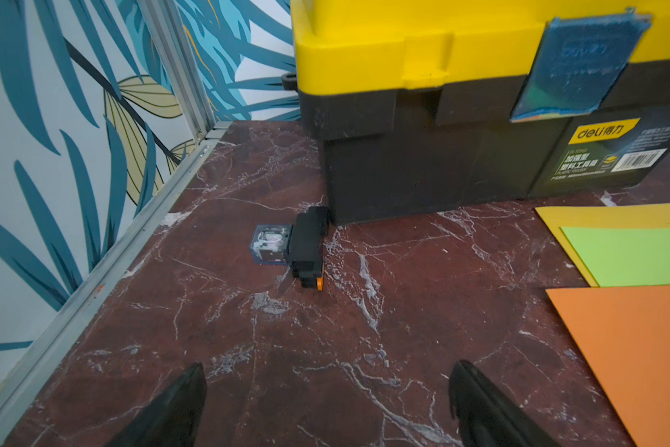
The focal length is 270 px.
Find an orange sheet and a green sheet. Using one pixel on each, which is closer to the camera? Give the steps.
Orange sheet: pixel (641, 331), depth ~ 19.1 cm
Green sheet: pixel (625, 257), depth ~ 23.1 cm
Depths: 19.1 < 23.1
Closer: orange sheet
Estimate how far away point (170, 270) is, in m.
0.25
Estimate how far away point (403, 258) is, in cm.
24.4
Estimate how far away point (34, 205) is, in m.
0.25
